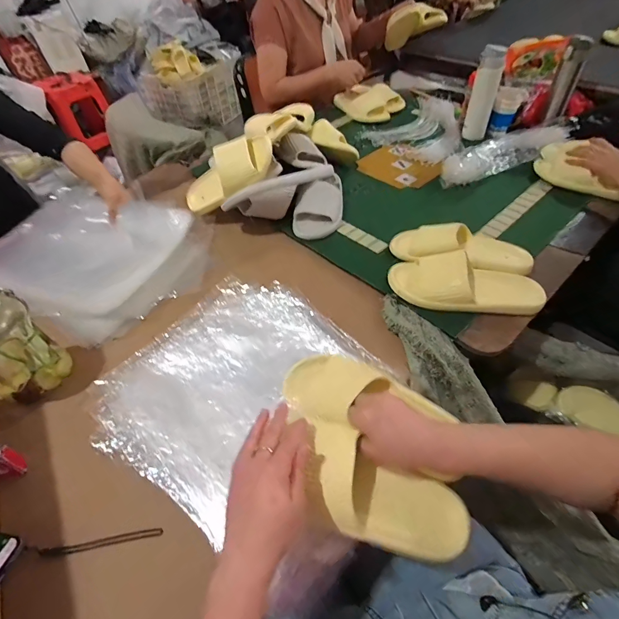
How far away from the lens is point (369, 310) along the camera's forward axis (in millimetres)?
663

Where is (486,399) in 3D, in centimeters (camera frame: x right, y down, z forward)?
(29.4, 14.9, 59.8)

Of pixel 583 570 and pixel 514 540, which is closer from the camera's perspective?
pixel 583 570

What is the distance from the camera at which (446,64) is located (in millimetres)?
1289

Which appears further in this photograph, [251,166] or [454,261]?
[251,166]

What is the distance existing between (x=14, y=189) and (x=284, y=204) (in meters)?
0.752

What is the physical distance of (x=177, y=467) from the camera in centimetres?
48.1

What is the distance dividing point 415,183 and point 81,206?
836mm

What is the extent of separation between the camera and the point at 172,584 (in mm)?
498

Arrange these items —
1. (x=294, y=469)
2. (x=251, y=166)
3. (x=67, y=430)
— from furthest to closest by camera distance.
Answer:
1. (x=251, y=166)
2. (x=67, y=430)
3. (x=294, y=469)

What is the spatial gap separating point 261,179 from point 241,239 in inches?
5.64

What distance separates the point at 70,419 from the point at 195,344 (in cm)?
21.1

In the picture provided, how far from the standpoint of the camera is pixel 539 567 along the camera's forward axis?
57.6 centimetres

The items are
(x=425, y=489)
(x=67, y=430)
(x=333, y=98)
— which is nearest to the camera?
(x=425, y=489)

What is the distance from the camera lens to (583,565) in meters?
0.523

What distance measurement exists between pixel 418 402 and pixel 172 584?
421mm

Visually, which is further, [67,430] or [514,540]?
[514,540]

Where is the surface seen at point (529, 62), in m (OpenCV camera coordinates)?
(0.674, -0.756, 1.102)

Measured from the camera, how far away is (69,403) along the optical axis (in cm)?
56.4

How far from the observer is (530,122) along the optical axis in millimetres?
1131

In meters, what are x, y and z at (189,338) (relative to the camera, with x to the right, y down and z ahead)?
(-0.206, 0.049, 0.620)

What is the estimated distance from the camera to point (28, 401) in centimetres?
57.2

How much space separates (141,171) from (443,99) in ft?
3.476
